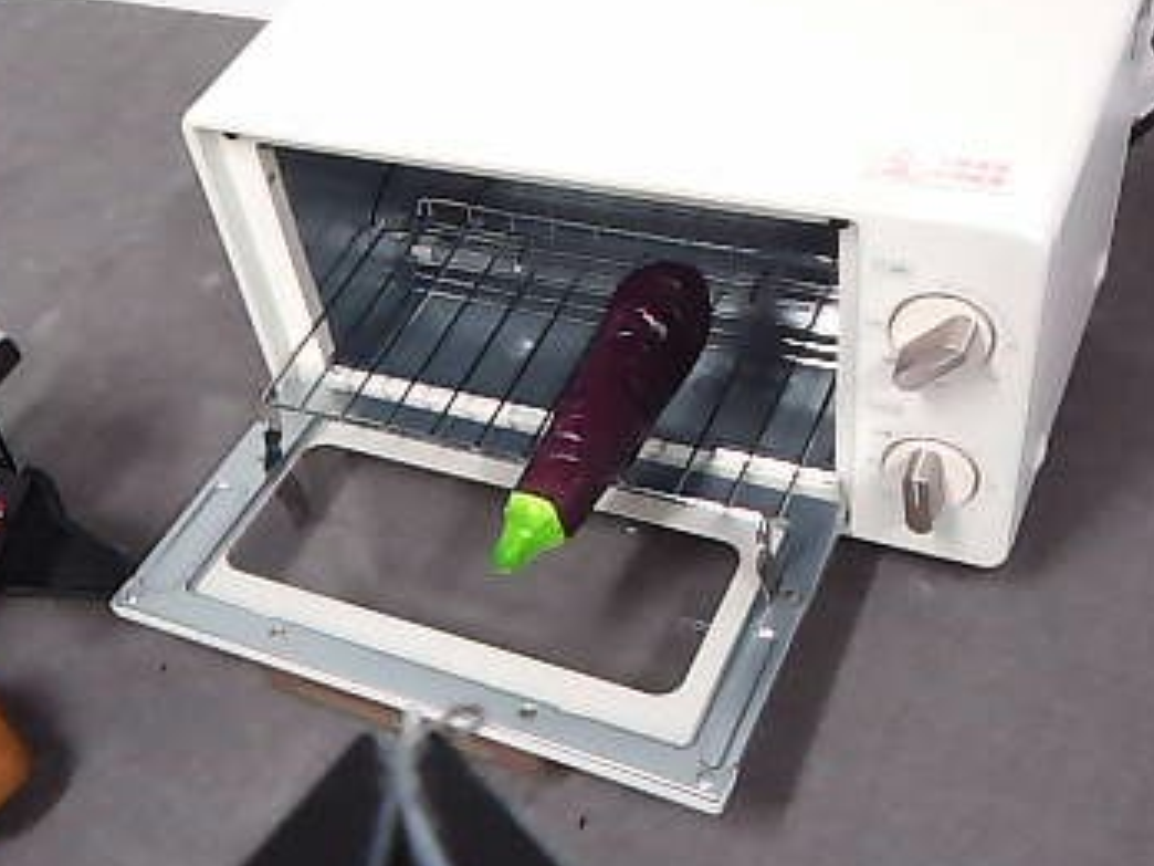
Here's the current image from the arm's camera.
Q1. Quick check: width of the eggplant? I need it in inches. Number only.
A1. 1.6

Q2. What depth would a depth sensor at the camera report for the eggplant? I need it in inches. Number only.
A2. 24.2

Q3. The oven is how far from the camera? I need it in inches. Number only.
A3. 22.7

